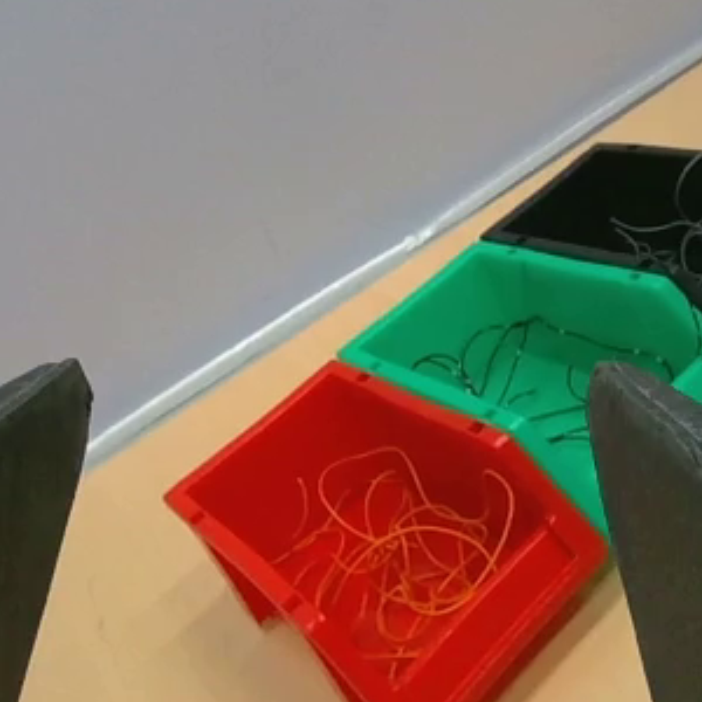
**Question:** Find the true width of the red plastic bin near (242, 508).
**Answer:** 4.6 inches

**Question:** How much is the distance from the green plastic bin near (441, 345) to the red plastic bin near (242, 508)?
**Answer:** 6.0 inches

**Question:** I'd like the distance from the camera to the green plastic bin near (441, 345).
**Answer:** 21.5 inches

